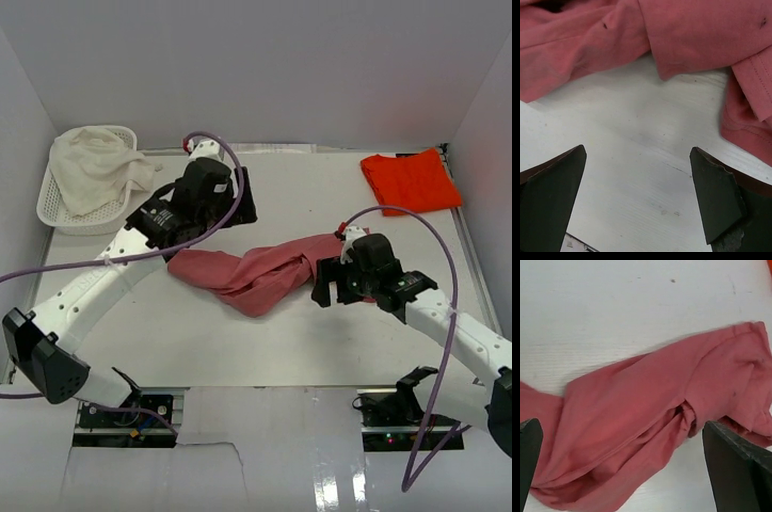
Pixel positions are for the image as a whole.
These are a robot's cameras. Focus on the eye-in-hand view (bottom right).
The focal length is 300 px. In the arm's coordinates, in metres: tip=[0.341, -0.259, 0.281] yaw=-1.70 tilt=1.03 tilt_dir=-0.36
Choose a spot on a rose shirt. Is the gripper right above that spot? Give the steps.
Rose shirt: pixel (622, 429)
Where the gripper would land: (565, 425)
Gap right in the image ≈ 0.067 m
Gap up in the image ≈ -0.004 m
Image right, in the arm's axes = (cos(yaw), sin(yaw)) = (cos(-1.70), sin(-1.70)) = (-0.129, -0.992)
Image up, in the arm's axes = (-sin(yaw), cos(yaw)) = (0.992, -0.129)
Move = gap right · image right + gap up · image up = 0.067 · (-0.129, -0.992) + (-0.004) · (0.992, -0.129) = (-0.013, -0.066) m
Target = tip + move = (0.341, -0.259) + (-0.013, -0.066) = (0.328, -0.325) m
Length of the move = √((-0.013)² + (-0.066)²) = 0.067 m
Lined up (within 0.02 m)? 0.067 ≥ 0.02, so no
